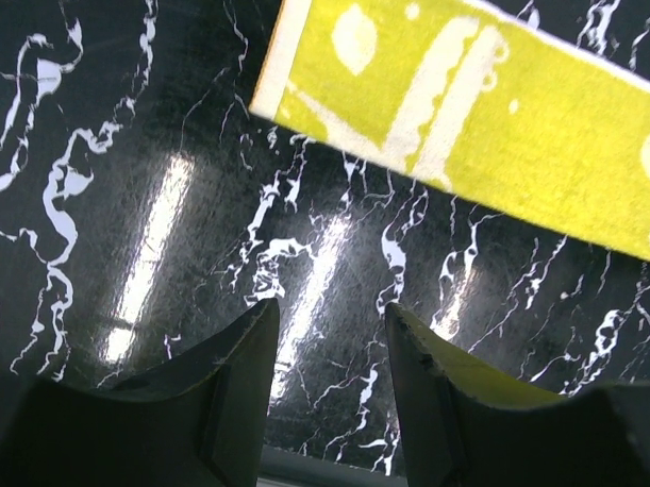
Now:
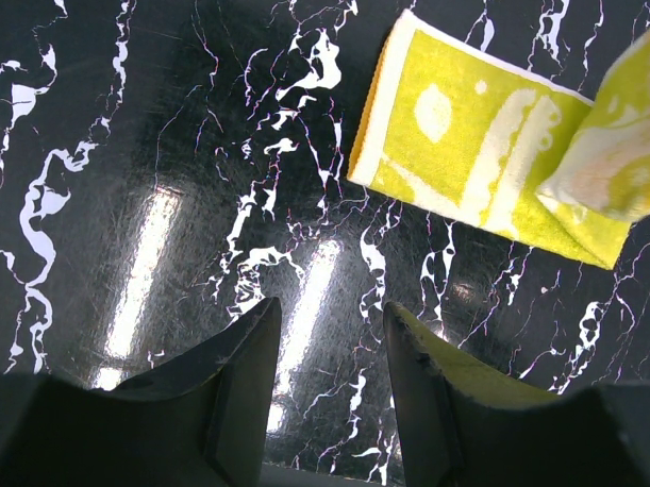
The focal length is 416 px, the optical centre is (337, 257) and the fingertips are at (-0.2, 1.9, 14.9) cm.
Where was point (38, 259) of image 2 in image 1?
[60, 240]
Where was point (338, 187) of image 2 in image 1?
[363, 181]
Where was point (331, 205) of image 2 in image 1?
[355, 199]
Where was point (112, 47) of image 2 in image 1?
[139, 24]
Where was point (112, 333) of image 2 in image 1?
[130, 316]
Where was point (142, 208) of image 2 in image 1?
[164, 193]
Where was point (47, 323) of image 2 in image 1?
[67, 303]
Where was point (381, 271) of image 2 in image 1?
[401, 268]
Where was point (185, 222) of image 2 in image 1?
[207, 209]
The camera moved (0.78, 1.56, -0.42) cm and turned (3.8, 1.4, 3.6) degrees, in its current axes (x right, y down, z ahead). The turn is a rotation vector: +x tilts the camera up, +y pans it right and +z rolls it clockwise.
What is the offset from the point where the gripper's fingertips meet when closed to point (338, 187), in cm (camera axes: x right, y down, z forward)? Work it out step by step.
In image 1: (363, 181)
Lens distortion: small
Without the rotation = (363, 181) rotated by (-3.8, -1.4, -3.6) degrees = (349, 208)
Disparity in y = 208 - 187 = 21 px
Pixels from centre = 208 - 257 = -49 px
Depth = (focal length × move down - pixels from centre × move ahead) / disparity = (416 × 1.56 - (-49) × (-0.42)) / 21 = (648.96 - 20.58) / 21 = 628.38 / 21 = 29.9 cm
Right of the camera = (x - centre x) × depth / focal length = (338 - 337) × 29.9 / 416 = 0.1 cm
Down from the camera = (y - centre y) × depth / focal length = (187 - 257) × 29.9 / 416 = -5.0 cm
Offset = (right, down, depth) - fingertips = (0.1, -5.0, 29.9) - (-0.2, 1.9, 14.9) = (0.3, -6.9, 15.0) cm
Between the fingers? no
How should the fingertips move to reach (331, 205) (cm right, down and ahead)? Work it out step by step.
In image 1: (355, 199)
Lens distortion: small
Without the rotation = (355, 199) rotated by (-3.8, -1.4, -3.6) degrees = (342, 226)
Disparity in y = 226 - 205 = 21 px
Pixels from centre = 226 - 257 = -31 px
Depth = (focal length × move down - pixels from centre × move ahead) / disparity = (416 × 1.56 - (-31) × (-0.42)) / 21 = (648.96 - 13.02) / 21 = 635.94 / 21 = 30.3 cm
Right of the camera = (x - centre x) × depth / focal length = (331 - 337) × 30.3 / 416 = -0.4 cm
Down from the camera = (y - centre y) × depth / focal length = (205 - 257) × 30.3 / 416 = -3.8 cm
Offset = (right, down, depth) - fingertips = (-0.4, -3.8, 30.3) - (-0.2, 1.9, 14.9) = (-0.2, -5.7, 15.4) cm
Between the fingers? no
